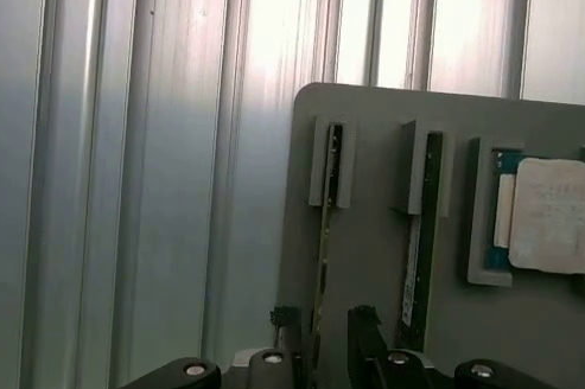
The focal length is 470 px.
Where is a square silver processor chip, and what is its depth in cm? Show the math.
Pixel: (567, 201)
Opposite edges: (560, 273), (572, 160)
Span in the image = √((572 - 560)² + (273 - 160)²) = 114 px
Real span ≈ 4.4 cm
Distance = focal length × real span / span in the image = 470 × 4.4 / 114 = 18.1 cm
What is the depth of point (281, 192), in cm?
19.8
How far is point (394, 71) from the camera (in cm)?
19.8
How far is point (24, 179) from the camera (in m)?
0.200
